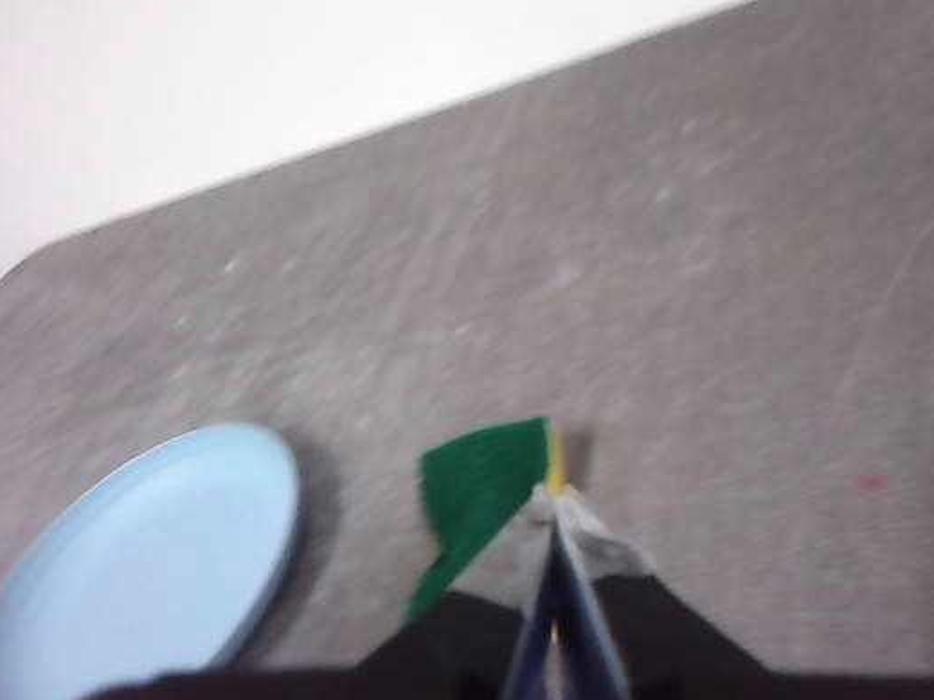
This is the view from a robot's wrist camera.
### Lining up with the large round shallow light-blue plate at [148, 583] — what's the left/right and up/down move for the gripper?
left by 0.223 m; down by 0.205 m

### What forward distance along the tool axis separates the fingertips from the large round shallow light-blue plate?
0.257 m

